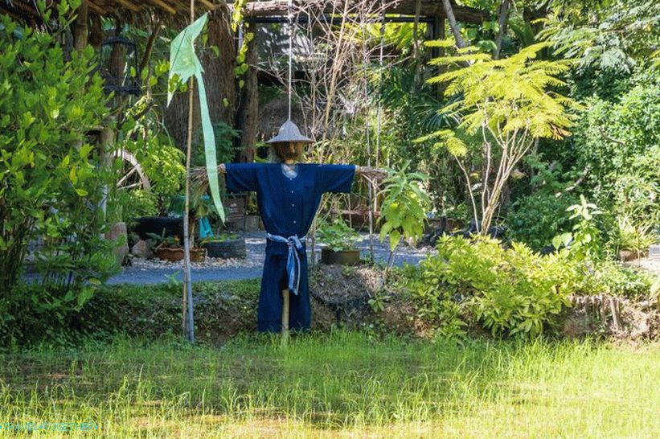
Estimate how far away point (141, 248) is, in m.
21.690
